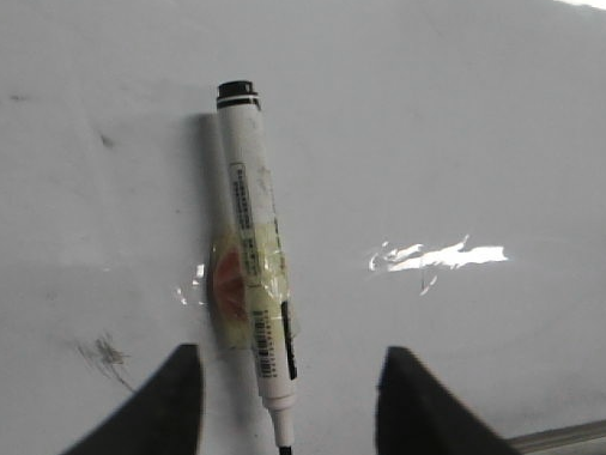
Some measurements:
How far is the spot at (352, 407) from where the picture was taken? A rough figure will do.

10in.

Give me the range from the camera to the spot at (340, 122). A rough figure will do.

10in.

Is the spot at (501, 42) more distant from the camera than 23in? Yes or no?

No.

